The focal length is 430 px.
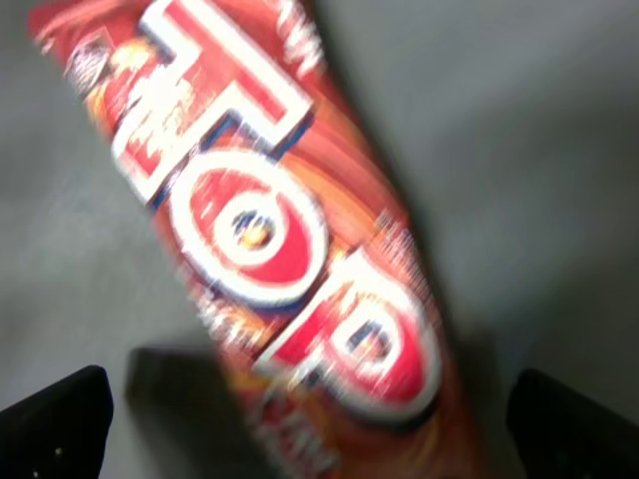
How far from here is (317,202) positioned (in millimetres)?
81

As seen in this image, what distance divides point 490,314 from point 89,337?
9.1 centimetres

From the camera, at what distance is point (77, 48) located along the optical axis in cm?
8.3

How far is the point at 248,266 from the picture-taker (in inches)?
3.17

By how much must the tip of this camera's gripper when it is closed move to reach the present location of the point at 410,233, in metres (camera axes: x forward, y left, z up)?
(0.001, -0.024, 0.035)

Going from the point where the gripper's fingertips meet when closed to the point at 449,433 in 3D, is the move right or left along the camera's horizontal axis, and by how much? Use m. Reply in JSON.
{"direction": "right", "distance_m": 0.029}

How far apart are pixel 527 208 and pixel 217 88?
0.231ft

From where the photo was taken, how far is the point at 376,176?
0.282ft

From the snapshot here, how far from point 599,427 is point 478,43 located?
77 millimetres

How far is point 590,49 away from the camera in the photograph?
3.70 inches

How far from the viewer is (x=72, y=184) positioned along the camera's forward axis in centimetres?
9.4

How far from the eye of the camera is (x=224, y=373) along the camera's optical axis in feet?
0.32

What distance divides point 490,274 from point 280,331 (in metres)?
0.05

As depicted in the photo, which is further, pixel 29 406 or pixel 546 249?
pixel 546 249

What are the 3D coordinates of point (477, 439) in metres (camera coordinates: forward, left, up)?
(0.097, -0.035, -0.045)

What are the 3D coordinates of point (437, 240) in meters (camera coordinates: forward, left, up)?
(0.097, -0.026, 0.000)

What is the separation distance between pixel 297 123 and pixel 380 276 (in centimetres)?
3.3

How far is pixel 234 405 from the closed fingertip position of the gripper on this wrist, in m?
0.02

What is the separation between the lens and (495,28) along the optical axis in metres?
0.09

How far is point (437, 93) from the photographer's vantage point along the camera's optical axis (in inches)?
3.71

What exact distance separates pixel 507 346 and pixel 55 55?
0.391ft

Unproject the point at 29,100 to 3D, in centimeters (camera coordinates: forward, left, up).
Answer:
(9.3, 6.4, 3.1)

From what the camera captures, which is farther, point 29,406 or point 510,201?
point 510,201
